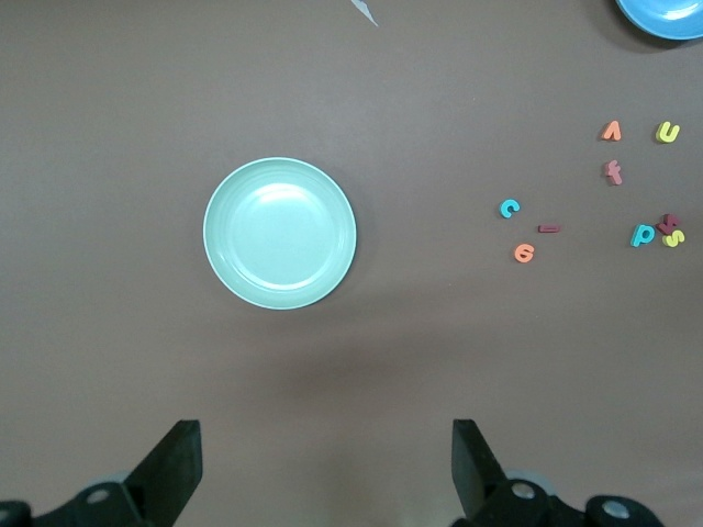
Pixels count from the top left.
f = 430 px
Question: Suppose you drive the end effector forward by 80 cm. Would you still come up short of the green plate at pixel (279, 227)? (Y/N)
Answer: N

Question: Relative to my fingertips, how far to the side is the green plate? Round it.
Answer: 9 cm to the left

Question: How far should the fingers shift up or down, in the wrist frame, to be in line with the green plate? Round it.
Answer: 8 cm up

